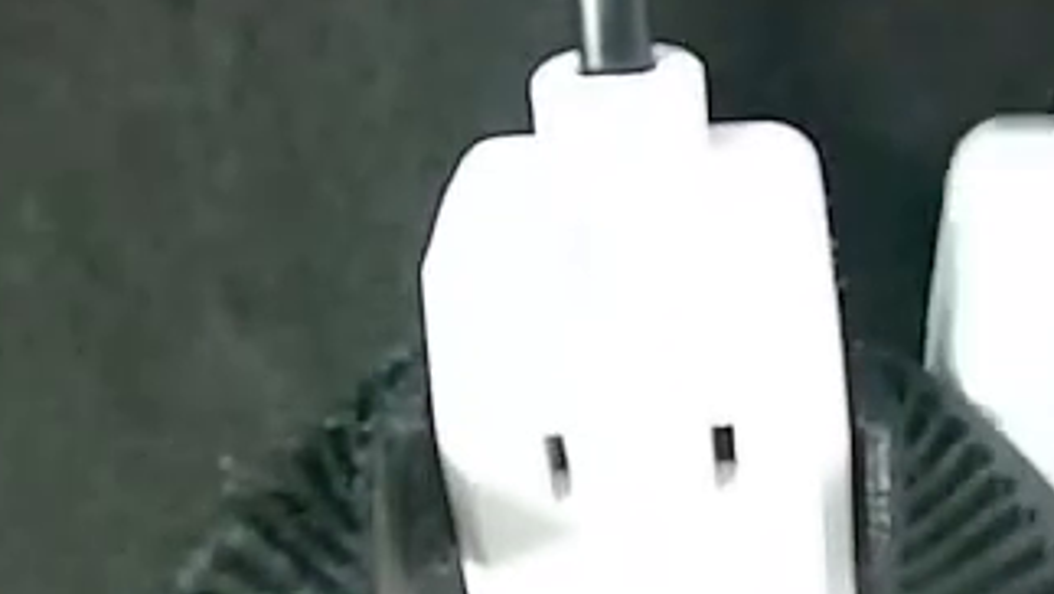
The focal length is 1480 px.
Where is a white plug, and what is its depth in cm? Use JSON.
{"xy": [628, 272], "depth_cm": 10.7}
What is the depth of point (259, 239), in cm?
12.6
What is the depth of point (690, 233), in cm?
10.6
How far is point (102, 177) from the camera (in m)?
0.124
